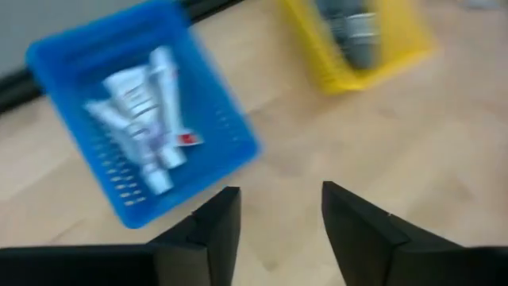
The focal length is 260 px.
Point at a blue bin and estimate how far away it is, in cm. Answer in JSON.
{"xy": [76, 56], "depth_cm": 20.4}
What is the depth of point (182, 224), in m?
0.069
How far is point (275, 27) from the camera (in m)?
0.285
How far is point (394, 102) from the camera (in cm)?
30.2
